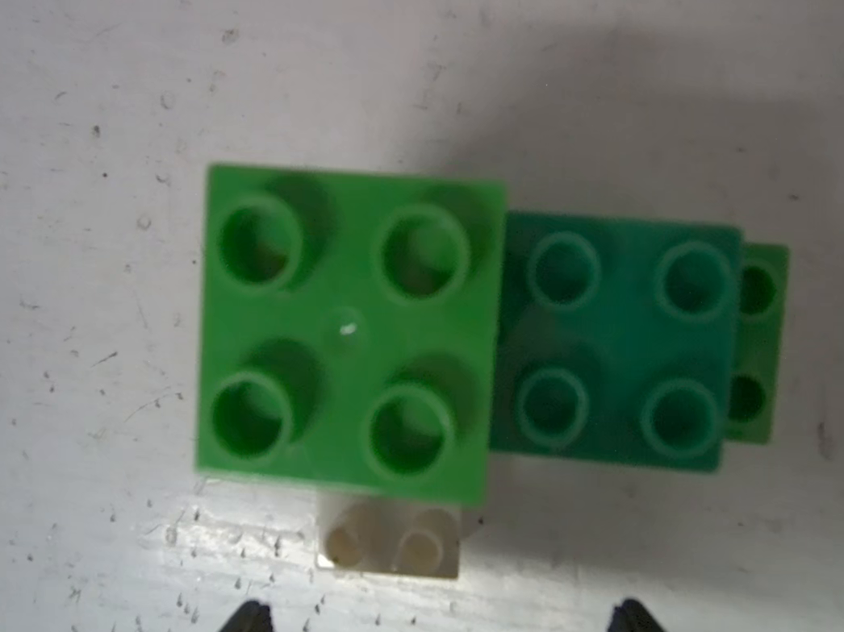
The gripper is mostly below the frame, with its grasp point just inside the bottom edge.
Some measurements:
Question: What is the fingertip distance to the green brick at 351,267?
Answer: approx. 6.9 cm

